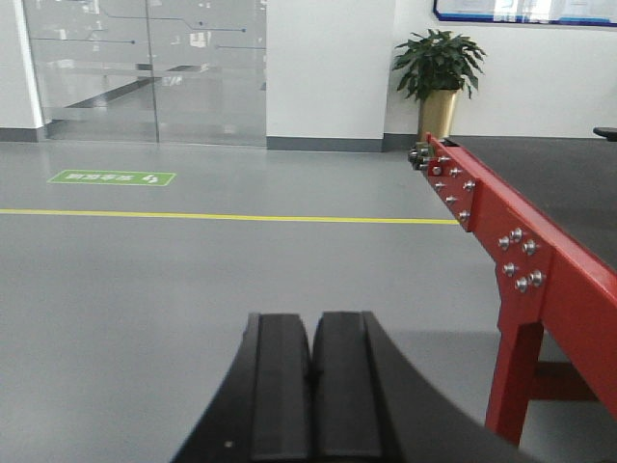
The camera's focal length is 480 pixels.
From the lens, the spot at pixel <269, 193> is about 2.87m away.
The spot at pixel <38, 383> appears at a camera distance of 1.36m.
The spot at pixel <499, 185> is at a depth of 0.80m.
